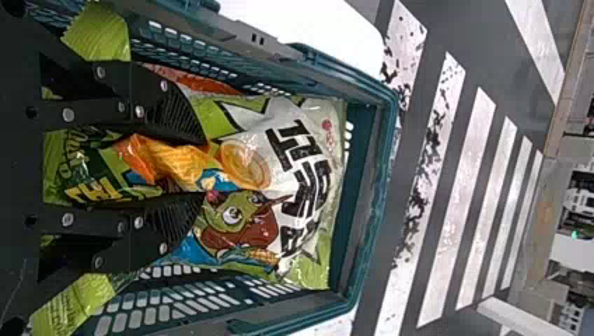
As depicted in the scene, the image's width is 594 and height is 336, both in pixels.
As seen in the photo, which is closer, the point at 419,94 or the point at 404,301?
the point at 419,94

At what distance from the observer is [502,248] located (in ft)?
13.839

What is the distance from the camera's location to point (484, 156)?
307.7 cm

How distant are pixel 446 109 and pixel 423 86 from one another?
41.7cm

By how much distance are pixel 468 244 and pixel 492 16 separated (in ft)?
7.349

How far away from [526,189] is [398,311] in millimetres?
3473

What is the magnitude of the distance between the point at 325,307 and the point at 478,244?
3914 millimetres

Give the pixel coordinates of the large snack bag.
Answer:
(301, 175)

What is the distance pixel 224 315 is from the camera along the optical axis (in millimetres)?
212

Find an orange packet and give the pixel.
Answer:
(175, 165)

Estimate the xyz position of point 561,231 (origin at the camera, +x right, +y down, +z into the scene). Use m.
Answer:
(5.799, 1.435, 6.615)

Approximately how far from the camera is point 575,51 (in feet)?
15.676

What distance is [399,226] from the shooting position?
2177 mm

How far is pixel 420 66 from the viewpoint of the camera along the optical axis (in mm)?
1982

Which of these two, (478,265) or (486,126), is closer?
(486,126)

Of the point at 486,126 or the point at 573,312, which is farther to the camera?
the point at 573,312

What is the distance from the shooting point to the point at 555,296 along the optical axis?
630.0cm

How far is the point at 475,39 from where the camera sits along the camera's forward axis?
2.454 m

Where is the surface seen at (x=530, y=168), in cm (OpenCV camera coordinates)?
(346.1, 3.1, 446.9)
